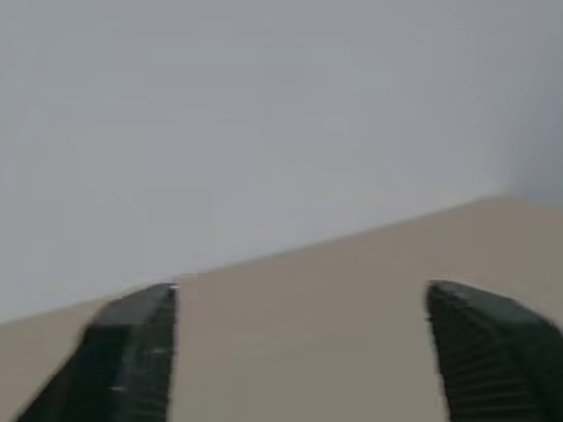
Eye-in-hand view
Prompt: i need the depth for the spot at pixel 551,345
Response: 0.074 m

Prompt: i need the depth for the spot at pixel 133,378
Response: 0.068 m

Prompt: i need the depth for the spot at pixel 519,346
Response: 0.073 m

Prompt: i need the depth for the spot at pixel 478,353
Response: 0.081 m

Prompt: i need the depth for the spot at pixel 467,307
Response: 0.086 m

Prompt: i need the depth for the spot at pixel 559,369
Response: 0.071 m

